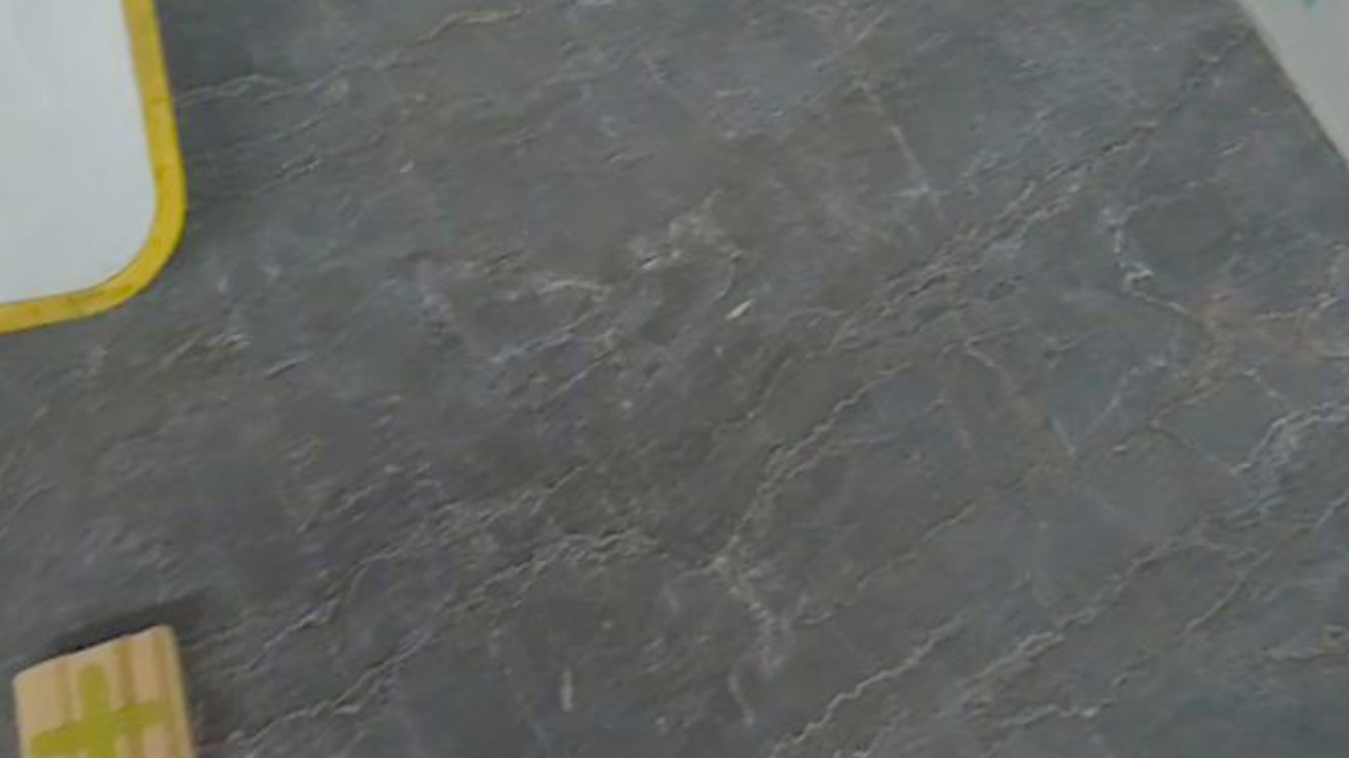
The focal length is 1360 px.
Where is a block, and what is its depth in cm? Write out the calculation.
Position in the image: (104, 712)
Opposite edges: (23, 752), (187, 725)
Size in the image = √((187 - 23)² + (752 - 725)²) = 166 px
Physical size ≈ 3.0 cm
Distance = focal length · physical size / size in the image = 1360 · 3.0 / 166 = 24.6 cm
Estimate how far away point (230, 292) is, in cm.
32.8
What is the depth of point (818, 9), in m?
0.41
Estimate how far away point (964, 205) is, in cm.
37.5
